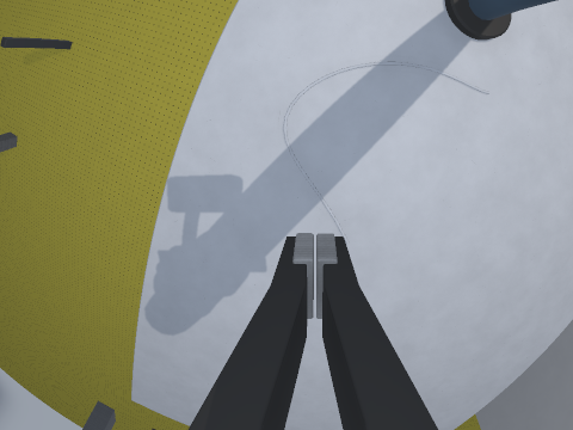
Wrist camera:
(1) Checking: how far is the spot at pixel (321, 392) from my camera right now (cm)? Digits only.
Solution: 54.3
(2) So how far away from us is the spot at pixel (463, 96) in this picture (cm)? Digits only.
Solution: 31.3
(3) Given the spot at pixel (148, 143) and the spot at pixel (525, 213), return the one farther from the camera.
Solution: spot at pixel (148, 143)
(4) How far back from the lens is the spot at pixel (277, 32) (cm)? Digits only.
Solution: 31.3
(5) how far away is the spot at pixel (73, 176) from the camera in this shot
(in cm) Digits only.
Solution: 127.8
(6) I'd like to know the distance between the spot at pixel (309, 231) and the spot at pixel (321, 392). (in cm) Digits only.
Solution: 36.7
